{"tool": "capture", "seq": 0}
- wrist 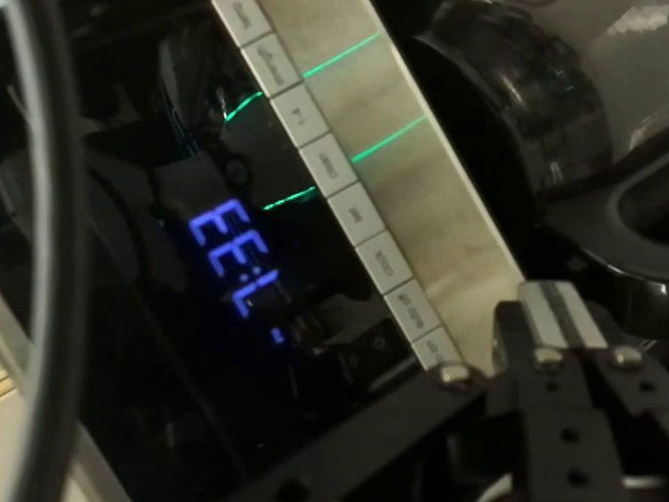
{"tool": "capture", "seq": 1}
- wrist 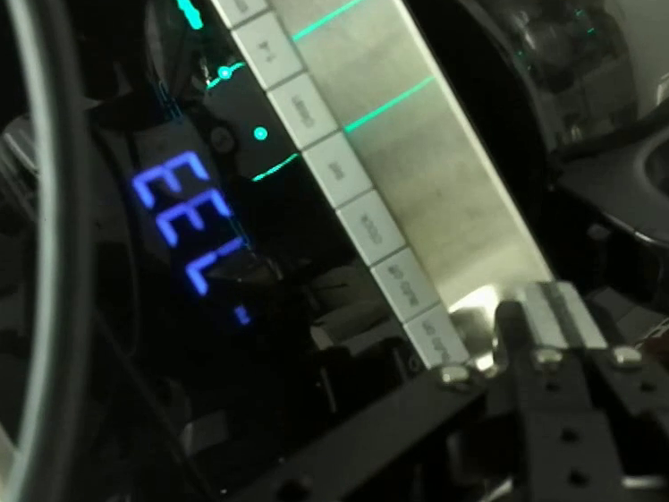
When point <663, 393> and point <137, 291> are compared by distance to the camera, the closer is point <663, 393>.
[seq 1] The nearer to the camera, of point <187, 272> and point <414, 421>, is point <414, 421>.
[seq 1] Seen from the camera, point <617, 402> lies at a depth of 113 millimeters.
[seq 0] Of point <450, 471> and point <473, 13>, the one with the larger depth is point <473, 13>.
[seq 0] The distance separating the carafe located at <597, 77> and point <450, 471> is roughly 205 millimeters.
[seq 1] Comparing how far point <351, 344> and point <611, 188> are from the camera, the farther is point <611, 188>.
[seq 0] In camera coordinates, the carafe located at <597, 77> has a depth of 265 millimeters.
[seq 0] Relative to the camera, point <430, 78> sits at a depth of 264 millimeters.
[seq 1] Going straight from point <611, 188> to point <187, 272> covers 132 millimeters.
